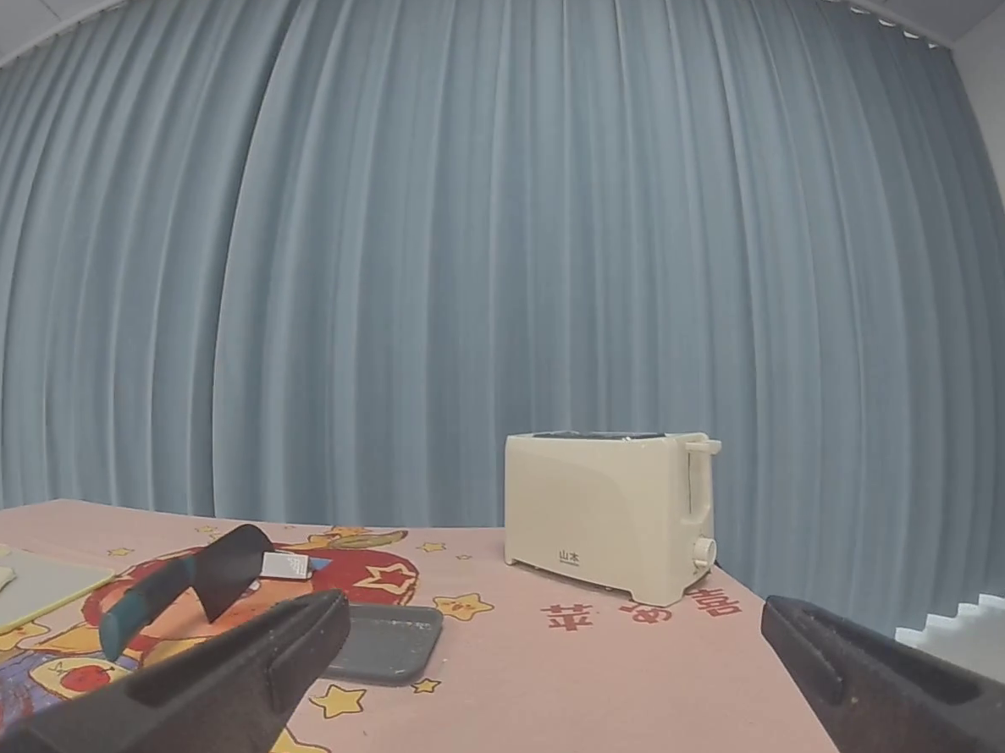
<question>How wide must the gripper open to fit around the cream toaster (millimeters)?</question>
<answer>About 157 millimetres, judging by the image.</answer>
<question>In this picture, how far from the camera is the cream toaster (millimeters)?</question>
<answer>I'd say 417 millimetres.</answer>
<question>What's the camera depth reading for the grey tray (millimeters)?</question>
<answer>Maybe 303 millimetres.</answer>
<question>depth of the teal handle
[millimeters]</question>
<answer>I'd say 269 millimetres.</answer>
